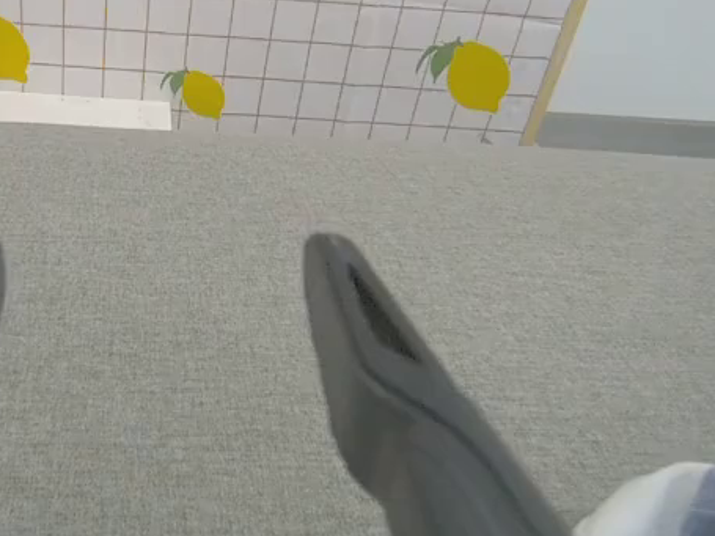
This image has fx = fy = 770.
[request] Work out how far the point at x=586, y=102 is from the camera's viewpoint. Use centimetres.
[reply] It's roughly 122.8 cm from the lens.
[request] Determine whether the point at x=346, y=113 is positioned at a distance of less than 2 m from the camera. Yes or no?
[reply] Yes
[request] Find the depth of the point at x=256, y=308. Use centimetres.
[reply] Roughly 29.8 cm from the viewpoint.
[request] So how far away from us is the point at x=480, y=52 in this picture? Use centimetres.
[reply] I'd say 93.5 cm.
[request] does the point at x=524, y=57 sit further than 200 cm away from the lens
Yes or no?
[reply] No
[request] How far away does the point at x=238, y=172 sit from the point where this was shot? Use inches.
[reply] Depth: 15.1 in.
